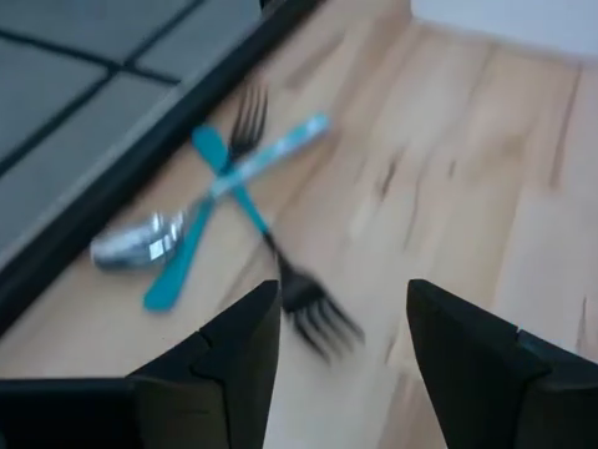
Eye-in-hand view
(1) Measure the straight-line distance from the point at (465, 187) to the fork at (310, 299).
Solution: 0.127 meters.
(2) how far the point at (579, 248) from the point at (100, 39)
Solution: 2.407 meters.
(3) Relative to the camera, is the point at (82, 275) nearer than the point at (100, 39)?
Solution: Yes.
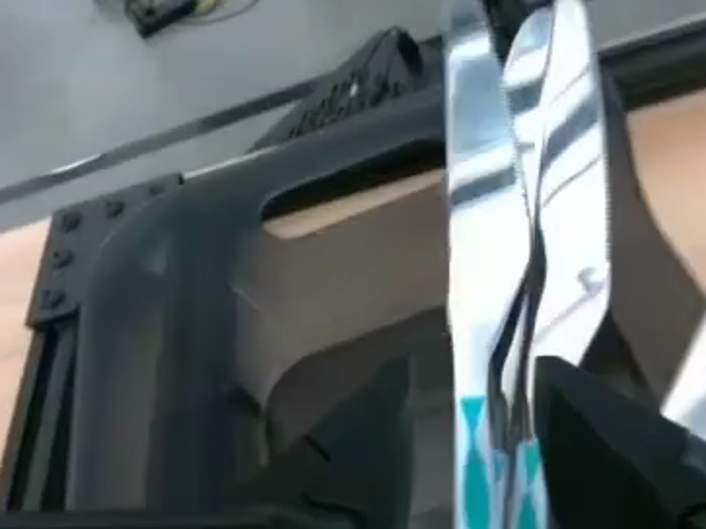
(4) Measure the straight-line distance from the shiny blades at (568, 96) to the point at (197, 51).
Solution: 2.170 meters.
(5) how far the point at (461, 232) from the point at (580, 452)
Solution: 0.083 meters.
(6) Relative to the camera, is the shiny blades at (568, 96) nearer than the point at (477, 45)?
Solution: Yes.
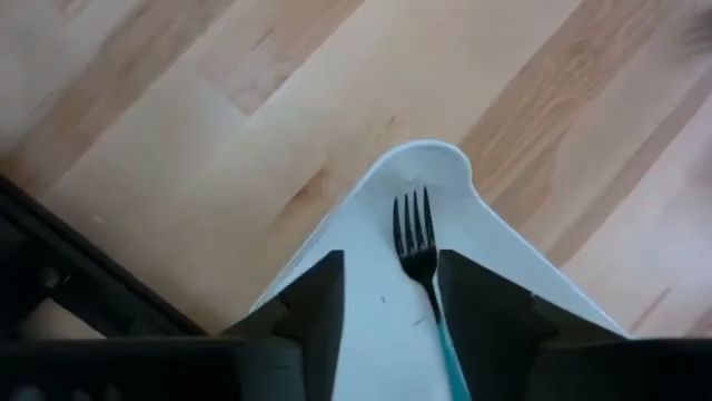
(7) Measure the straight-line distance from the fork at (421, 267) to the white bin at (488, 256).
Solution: 0.042 meters.
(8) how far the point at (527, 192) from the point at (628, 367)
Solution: 0.191 meters.
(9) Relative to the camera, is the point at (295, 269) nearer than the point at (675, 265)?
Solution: Yes.
